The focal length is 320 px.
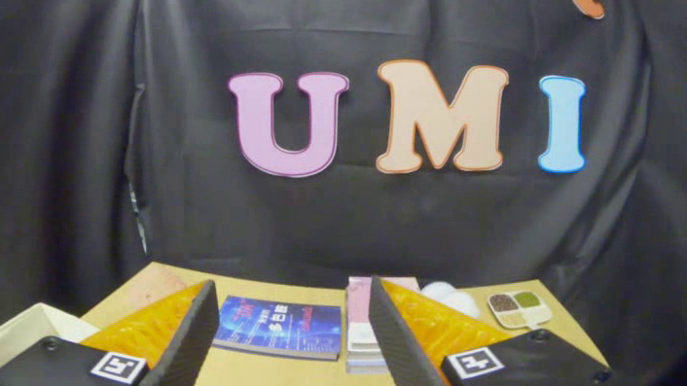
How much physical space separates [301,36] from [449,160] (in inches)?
20.77

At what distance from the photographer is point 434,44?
28.15 inches

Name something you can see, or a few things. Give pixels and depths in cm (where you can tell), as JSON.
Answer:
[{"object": "small divided tray", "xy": [519, 307], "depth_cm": 64.6}, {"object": "dark blue book", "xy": [279, 328], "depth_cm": 57.3}, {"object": "white open box", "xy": [11, 346]}]

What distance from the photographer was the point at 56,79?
0.501 meters

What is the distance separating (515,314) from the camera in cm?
62.4

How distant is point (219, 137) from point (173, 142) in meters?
0.143

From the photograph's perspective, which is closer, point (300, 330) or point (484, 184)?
point (300, 330)

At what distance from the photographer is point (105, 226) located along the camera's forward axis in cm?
71.4

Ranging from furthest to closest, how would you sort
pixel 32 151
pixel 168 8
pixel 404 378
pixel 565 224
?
1. pixel 565 224
2. pixel 168 8
3. pixel 32 151
4. pixel 404 378

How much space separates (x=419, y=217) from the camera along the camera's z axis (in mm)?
841

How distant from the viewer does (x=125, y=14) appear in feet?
2.042

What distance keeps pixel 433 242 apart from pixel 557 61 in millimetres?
715

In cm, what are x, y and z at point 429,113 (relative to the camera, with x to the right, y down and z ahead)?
(22.2, -22.4, 76.4)

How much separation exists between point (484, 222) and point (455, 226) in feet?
0.282

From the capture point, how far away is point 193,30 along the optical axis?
706 millimetres

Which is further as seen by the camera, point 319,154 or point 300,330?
point 319,154

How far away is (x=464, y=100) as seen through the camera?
754mm

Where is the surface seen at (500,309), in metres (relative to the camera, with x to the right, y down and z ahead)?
(0.382, 0.324, 0.652)
